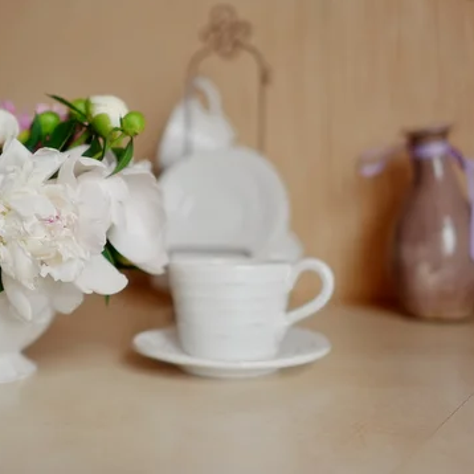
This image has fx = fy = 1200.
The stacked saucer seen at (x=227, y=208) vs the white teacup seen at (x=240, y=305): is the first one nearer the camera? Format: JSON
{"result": false}

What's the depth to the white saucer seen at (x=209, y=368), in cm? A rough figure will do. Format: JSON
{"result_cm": 94}

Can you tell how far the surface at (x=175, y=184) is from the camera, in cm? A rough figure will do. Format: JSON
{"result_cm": 127}

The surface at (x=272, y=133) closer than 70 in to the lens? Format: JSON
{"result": true}

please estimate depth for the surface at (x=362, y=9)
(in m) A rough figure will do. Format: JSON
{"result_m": 1.23}

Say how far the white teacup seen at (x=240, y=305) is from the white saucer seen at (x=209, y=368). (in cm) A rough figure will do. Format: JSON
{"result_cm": 6}

